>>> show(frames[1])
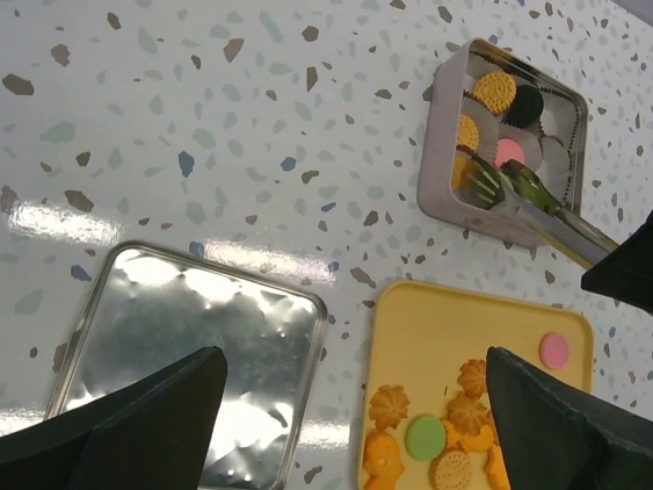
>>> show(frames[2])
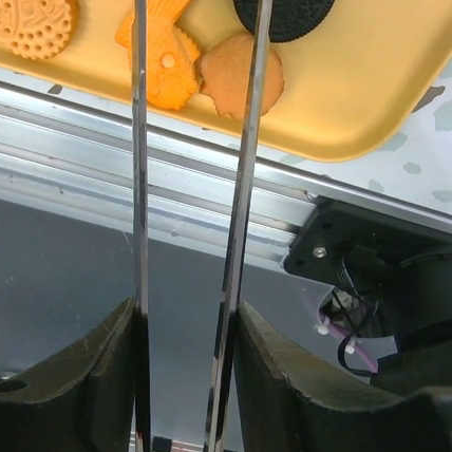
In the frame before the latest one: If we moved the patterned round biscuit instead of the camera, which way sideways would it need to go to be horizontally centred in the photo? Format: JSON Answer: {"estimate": "left"}
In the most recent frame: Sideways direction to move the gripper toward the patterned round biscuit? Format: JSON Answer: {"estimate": "left"}
